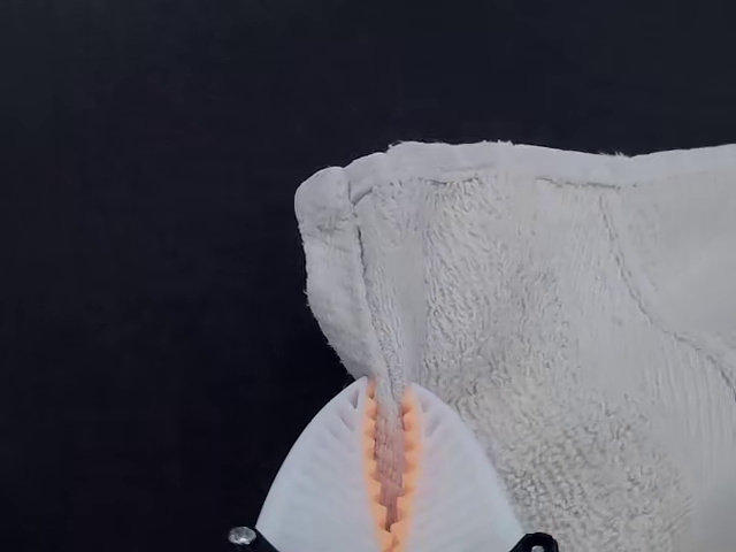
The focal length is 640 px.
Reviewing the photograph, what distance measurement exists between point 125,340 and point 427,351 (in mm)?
80

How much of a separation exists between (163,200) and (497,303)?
0.325ft

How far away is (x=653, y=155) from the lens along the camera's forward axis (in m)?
0.17

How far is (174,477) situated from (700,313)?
0.453 ft

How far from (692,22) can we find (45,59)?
0.27m

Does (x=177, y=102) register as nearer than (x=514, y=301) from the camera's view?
No

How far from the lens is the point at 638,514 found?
0.409ft

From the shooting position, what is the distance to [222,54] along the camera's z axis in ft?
0.64

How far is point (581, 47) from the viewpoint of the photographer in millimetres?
208

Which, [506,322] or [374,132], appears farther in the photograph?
[374,132]

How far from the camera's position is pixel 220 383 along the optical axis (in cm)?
15.1

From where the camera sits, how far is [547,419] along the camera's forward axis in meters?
0.13

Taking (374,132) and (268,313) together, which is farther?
(374,132)

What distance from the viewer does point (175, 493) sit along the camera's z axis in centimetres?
13.9

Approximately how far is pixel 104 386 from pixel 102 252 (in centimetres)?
4.0

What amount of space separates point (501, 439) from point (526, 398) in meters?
0.01

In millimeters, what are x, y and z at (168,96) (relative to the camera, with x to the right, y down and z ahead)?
(-75, -63, 187)

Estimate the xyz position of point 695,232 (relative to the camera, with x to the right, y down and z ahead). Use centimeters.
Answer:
(8.1, -1.5, 15.5)

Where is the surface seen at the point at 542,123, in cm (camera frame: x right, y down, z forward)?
(4.6, -5.2, 19.1)

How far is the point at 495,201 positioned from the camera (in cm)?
14.9

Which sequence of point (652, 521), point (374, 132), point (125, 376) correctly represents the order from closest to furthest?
point (652, 521)
point (125, 376)
point (374, 132)

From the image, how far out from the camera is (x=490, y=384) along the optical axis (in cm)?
13.4

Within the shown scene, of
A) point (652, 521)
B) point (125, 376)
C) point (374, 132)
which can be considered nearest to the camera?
point (652, 521)
